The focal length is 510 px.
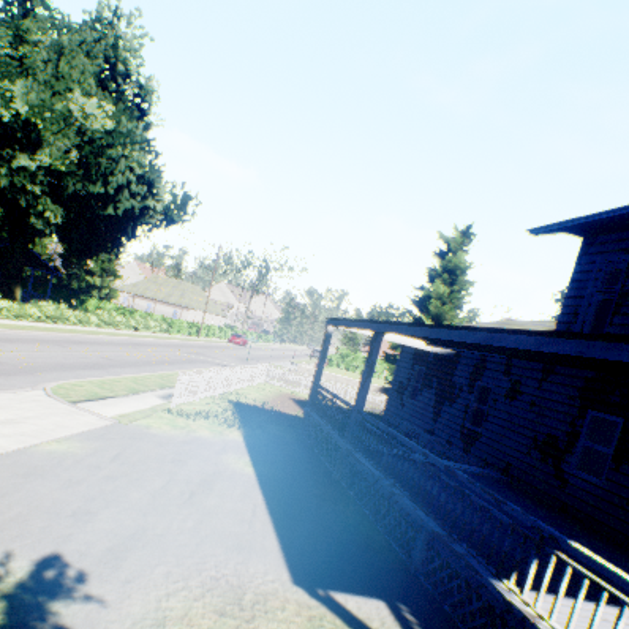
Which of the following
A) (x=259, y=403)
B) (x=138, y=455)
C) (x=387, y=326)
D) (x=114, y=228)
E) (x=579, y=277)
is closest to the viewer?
(x=138, y=455)

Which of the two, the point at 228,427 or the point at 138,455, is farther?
the point at 228,427

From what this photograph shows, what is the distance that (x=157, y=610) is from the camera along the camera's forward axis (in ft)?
17.8

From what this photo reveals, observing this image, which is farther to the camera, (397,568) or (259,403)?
(259,403)

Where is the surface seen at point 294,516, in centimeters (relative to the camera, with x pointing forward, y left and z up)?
(983, 42, -411)

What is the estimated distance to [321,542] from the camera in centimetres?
885

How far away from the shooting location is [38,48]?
36392mm

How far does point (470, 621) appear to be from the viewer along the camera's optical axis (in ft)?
23.1

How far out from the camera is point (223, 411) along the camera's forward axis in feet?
61.0

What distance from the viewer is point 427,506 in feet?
32.1

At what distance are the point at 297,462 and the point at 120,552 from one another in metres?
8.10

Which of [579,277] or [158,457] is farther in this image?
[579,277]

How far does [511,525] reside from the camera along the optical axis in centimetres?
687

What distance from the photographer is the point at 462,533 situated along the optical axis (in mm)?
7855

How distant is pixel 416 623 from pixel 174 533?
3846 mm

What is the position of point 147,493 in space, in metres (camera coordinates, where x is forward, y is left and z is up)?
(8.83, 3.13, -3.38)

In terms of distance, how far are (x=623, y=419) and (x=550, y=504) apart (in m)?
2.83

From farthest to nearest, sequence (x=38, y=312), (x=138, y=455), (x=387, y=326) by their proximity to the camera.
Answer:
(x=38, y=312), (x=387, y=326), (x=138, y=455)

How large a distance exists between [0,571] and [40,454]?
4.41 meters

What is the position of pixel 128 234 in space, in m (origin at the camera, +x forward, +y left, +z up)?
(39.46, 14.78, 6.10)

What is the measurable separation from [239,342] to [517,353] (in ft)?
185

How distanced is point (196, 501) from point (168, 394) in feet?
34.1

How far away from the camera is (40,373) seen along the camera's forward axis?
1689cm
